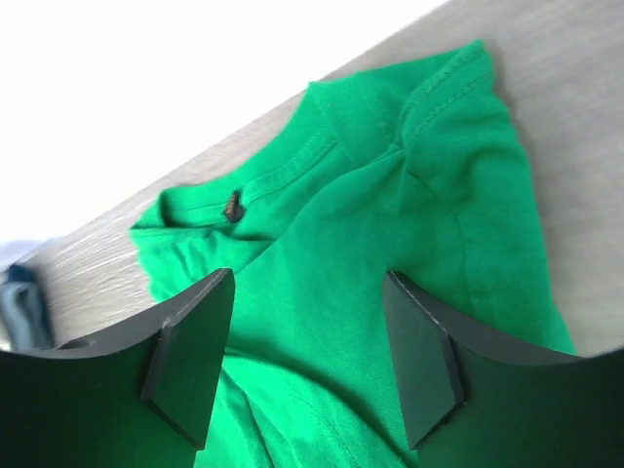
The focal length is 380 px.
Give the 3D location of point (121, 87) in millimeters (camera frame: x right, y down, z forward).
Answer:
(-90, -68, 177)

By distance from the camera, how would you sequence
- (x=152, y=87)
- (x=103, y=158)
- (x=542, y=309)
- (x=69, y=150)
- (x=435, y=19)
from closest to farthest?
(x=542, y=309) < (x=435, y=19) < (x=152, y=87) < (x=69, y=150) < (x=103, y=158)

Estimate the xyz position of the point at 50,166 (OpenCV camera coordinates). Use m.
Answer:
(-0.170, -0.044, 0.244)

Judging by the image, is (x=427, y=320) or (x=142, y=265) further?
(x=142, y=265)

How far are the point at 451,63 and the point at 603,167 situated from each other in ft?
0.183

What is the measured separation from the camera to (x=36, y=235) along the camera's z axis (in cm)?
42.0

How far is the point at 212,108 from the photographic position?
0.212 m

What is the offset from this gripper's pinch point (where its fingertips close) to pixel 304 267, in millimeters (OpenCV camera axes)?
(-1, -3, 20)

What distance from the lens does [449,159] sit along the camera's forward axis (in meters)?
0.129

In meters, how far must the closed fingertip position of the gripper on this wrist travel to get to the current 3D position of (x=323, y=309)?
0.023

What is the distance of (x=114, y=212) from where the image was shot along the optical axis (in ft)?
1.033

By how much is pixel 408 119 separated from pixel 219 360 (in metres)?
0.108

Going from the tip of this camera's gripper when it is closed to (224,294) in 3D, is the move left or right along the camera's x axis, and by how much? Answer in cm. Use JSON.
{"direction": "left", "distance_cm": 2.9}

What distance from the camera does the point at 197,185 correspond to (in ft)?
0.775

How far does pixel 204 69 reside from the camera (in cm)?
17.7

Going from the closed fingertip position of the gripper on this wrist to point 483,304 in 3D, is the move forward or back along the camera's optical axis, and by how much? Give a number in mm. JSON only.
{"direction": "back", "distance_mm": 24}

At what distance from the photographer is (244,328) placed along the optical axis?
7.82 inches

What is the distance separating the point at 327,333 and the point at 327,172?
0.071m

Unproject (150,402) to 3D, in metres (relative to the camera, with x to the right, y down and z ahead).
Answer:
(-0.033, 0.034, 0.076)

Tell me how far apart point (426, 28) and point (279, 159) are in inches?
3.35

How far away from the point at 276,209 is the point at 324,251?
3.9 cm

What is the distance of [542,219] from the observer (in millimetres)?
116

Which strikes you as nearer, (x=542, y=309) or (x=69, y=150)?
(x=542, y=309)

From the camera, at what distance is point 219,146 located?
0.728 ft

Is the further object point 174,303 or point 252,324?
point 252,324

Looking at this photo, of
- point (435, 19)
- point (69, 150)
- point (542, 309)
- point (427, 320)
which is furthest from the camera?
point (69, 150)
